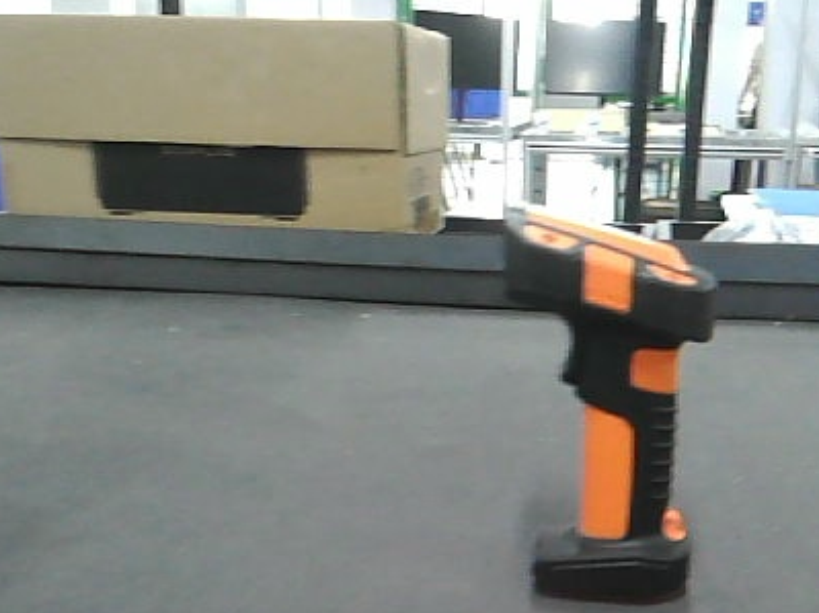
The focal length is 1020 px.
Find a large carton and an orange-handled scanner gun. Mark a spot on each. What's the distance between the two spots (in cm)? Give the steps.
Large carton: at (202, 119), depth ≈ 113.1 cm
Orange-handled scanner gun: at (618, 427), depth ≈ 47.4 cm
Difference in the image plane ≈ 52.3 cm
Depth difference = 113.1 - 47.4 = 65.7 cm
Distance = sqrt(difference in the image plane^2 + depth difference^2) = sqrt(52.3^2 + 65.7^2) = 84.0 cm
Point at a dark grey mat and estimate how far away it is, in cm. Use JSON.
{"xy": [171, 581], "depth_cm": 51.3}
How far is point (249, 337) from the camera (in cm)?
98.2
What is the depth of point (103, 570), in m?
0.521
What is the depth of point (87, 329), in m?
0.999
